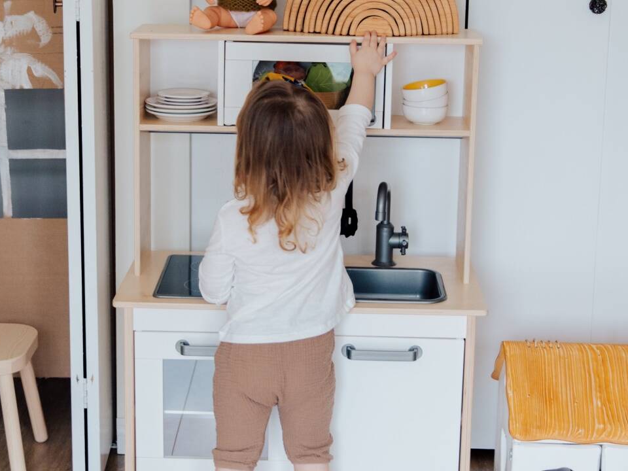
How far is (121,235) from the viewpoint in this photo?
9.16 feet

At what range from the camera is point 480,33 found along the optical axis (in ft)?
8.78

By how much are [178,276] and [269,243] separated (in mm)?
575

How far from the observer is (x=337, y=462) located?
98.0 inches

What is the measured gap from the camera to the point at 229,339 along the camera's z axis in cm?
221

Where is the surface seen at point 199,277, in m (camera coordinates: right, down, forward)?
(-0.27, 0.10, 2.26)

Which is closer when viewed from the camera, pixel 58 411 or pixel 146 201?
pixel 146 201

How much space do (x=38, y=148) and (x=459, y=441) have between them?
5.10 ft

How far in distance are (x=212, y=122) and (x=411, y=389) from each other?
87 cm

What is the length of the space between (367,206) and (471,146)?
476 millimetres

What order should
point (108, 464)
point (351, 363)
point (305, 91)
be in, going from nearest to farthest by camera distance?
point (305, 91), point (351, 363), point (108, 464)

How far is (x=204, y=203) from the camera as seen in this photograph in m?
2.81

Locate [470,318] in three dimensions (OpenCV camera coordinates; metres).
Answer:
(0.39, 0.21, 2.38)

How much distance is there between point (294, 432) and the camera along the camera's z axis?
7.44 feet

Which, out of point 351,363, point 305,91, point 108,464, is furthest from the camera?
point 108,464

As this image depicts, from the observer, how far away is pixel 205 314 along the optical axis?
2.39 m

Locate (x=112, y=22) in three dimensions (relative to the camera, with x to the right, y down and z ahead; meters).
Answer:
(-0.57, -0.60, 2.69)

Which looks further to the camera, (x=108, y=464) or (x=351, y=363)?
(x=108, y=464)

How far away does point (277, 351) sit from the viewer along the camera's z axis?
218cm

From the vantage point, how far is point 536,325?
288 cm

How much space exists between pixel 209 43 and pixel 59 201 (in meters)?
0.73

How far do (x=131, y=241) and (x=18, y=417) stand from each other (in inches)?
26.7
